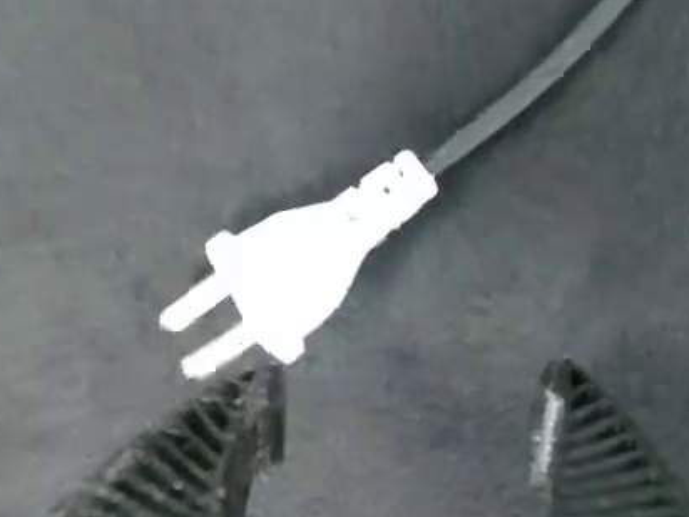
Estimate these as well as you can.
Query: Depth to the spot at (430, 111), please. Answer in meters.
Result: 0.12
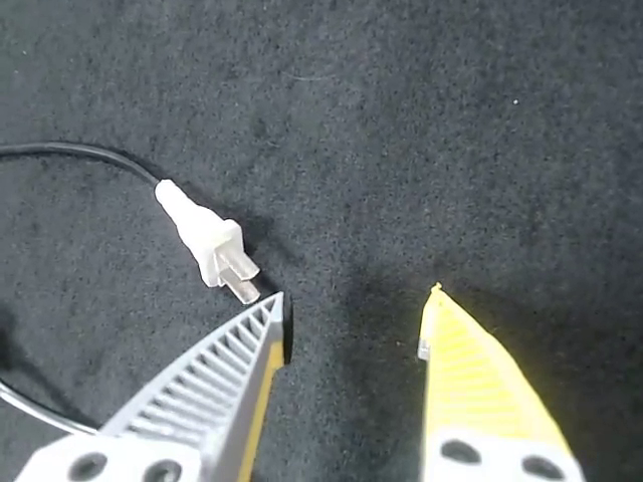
Query: Depth to the spot at (159, 69), please. Answer in meters.
Result: 0.17
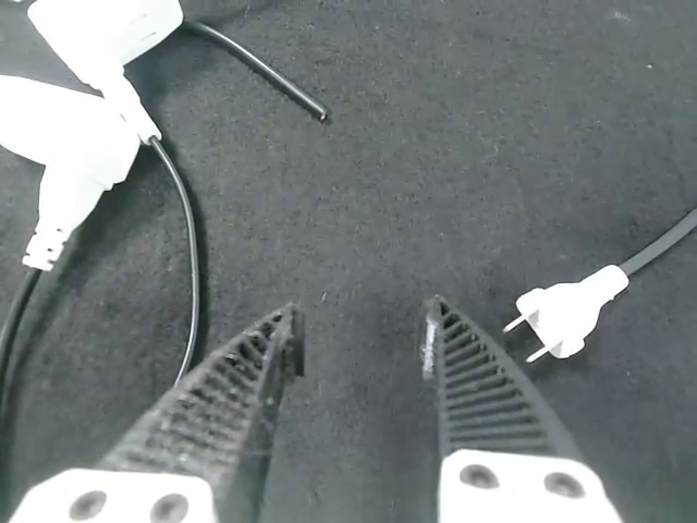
Query: Depth to the spot at (652, 444), please. Answer in meters.
Result: 0.16
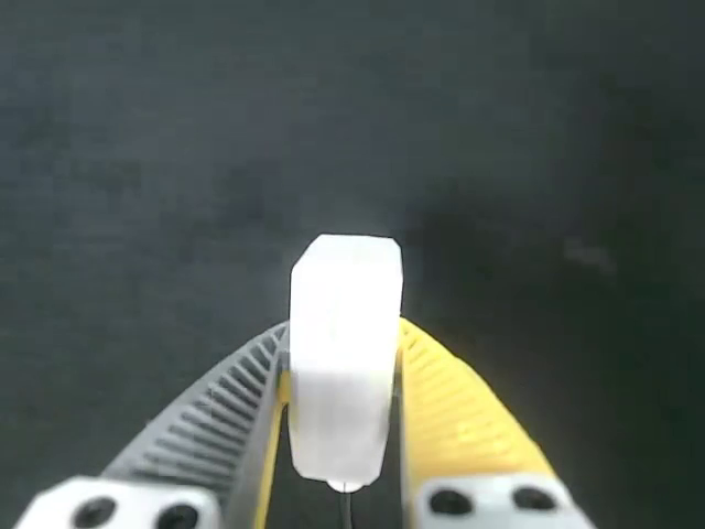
Query: Depth to the spot at (250, 335), please. Answer in meters.
Result: 0.19
